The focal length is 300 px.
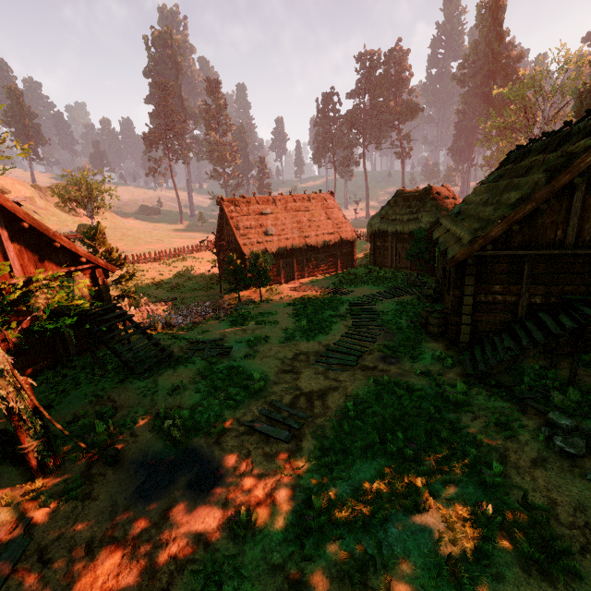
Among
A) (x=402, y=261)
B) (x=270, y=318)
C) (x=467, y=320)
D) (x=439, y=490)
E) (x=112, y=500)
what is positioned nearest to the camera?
(x=439, y=490)

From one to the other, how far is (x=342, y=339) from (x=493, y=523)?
817cm

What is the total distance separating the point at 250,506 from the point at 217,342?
28.0 ft

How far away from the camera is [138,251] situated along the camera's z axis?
40.0 m

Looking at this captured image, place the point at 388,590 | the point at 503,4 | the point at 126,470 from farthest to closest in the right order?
the point at 503,4
the point at 126,470
the point at 388,590

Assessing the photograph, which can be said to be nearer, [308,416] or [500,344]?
[308,416]

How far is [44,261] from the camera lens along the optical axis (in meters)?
12.1

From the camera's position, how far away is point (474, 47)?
6462cm

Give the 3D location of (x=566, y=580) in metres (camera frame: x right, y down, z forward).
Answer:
(3.88, 4.07, 4.23)

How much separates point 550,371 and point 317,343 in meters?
7.90

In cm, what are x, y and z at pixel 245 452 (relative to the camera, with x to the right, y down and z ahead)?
(-122, 378, 714)

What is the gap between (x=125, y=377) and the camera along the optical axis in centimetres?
1045

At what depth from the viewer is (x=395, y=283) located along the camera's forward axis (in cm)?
2084

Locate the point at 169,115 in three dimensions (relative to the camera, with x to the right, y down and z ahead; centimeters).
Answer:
(-2751, -3920, 6450)

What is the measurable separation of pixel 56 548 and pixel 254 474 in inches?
145

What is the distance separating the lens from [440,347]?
1159 centimetres

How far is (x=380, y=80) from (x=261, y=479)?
3380 inches

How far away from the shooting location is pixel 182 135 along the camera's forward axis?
224 ft

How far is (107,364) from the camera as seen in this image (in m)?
11.7

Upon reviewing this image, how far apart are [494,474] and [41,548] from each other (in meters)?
8.60

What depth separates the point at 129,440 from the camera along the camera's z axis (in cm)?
790

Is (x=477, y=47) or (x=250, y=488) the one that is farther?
(x=477, y=47)

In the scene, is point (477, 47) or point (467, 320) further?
point (477, 47)
